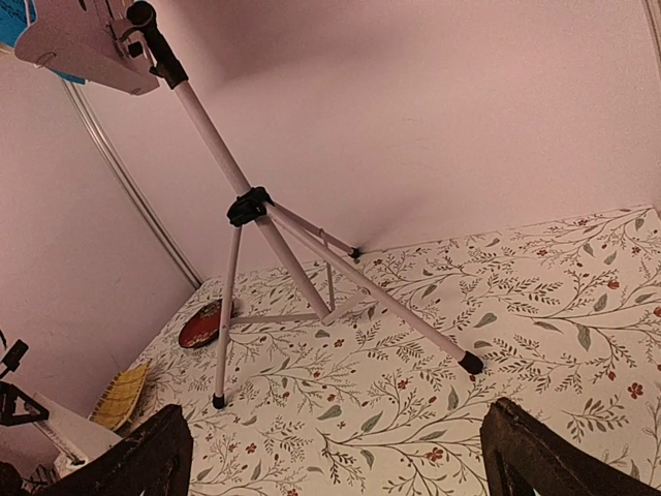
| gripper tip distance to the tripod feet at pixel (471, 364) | 30.4 centimetres |
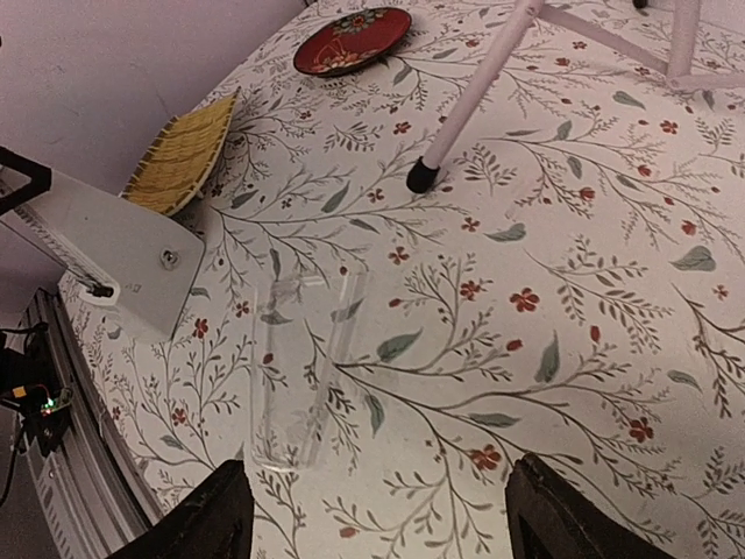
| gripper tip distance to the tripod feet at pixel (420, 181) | 22.7 centimetres |
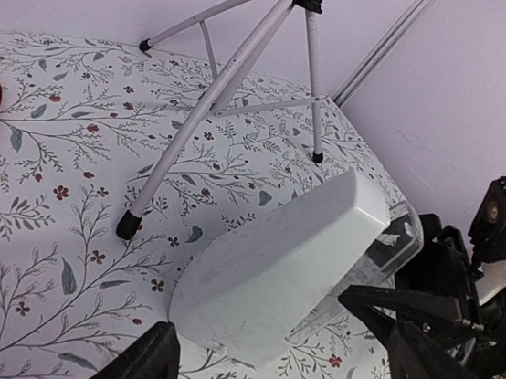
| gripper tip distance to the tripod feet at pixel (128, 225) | 22.5 centimetres |
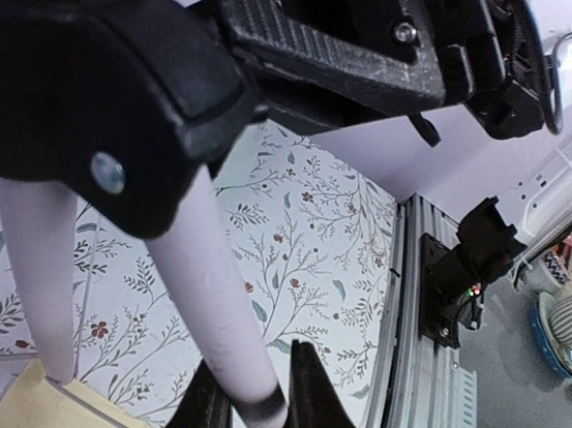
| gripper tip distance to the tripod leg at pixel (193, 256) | 5.9 centimetres |
